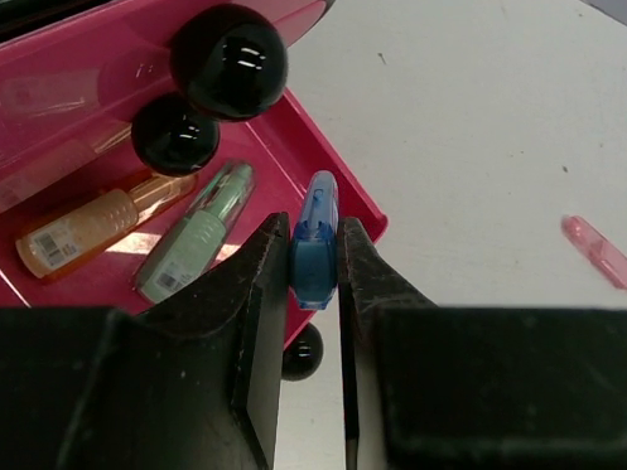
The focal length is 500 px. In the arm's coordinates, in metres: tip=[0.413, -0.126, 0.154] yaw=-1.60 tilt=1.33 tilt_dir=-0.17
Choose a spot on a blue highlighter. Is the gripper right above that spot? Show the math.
Blue highlighter: pixel (312, 258)
Spot straight below the gripper: (314, 227)
Offset right in the image ≈ -0.010 m
Offset up in the image ≈ -0.014 m
Image right, in the arm's axes = (cos(yaw), sin(yaw)) = (cos(-1.60), sin(-1.60)) = (-0.029, -1.000)
Image up, in the arm's axes = (-sin(yaw), cos(yaw)) = (1.000, -0.029)
Move = offset right · image right + offset up · image up = -0.010 · (-0.029, -1.000) + (-0.014) · (1.000, -0.029) = (-0.014, 0.010) m
New position = tip + move = (0.413, -0.126) + (-0.014, 0.010) = (0.399, -0.116) m
Length of the move = √((-0.014)² + 0.010²) = 0.017 m
Lined up (within 0.02 m)? 0.017 < 0.02, so yes
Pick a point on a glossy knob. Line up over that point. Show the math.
Glossy knob: pixel (228, 53)
Spot straight below the gripper: (314, 227)
Offset right in the image ≈ -0.040 m
Offset up in the image ≈ 0.031 m
Image right, in the arm's axes = (cos(yaw), sin(yaw)) = (cos(-1.60), sin(-1.60)) = (-0.029, -1.000)
Image up, in the arm's axes = (-sin(yaw), cos(yaw)) = (1.000, -0.029)
Move = offset right · image right + offset up · image up = -0.040 · (-0.029, -1.000) + 0.031 · (1.000, -0.029) = (0.032, 0.039) m
New position = tip + move = (0.413, -0.126) + (0.032, 0.039) = (0.445, -0.087) m
Length of the move = √(0.032² + 0.039²) = 0.050 m
Lined up before moving (within 0.02 m)? 0.050 ≥ 0.02, so no
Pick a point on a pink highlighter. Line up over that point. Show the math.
Pink highlighter: pixel (609, 261)
Spot straight below the gripper: (314, 227)
Offset right in the image ≈ 0.352 m
Offset up in the image ≈ 0.056 m (measured parallel to the ground, though from here the point appears below the landing spot)
Image right, in the arm's axes = (cos(yaw), sin(yaw)) = (cos(-1.60), sin(-1.60)) = (-0.029, -1.000)
Image up, in the arm's axes = (-sin(yaw), cos(yaw)) = (1.000, -0.029)
Move = offset right · image right + offset up · image up = 0.352 · (-0.029, -1.000) + 0.056 · (1.000, -0.029) = (0.046, -0.354) m
New position = tip + move = (0.413, -0.126) + (0.046, -0.354) = (0.459, -0.480) m
Length of the move = √(0.046² + (-0.354)²) = 0.357 m
Lined up before moving (within 0.02 m)? 0.357 ≥ 0.02, so no
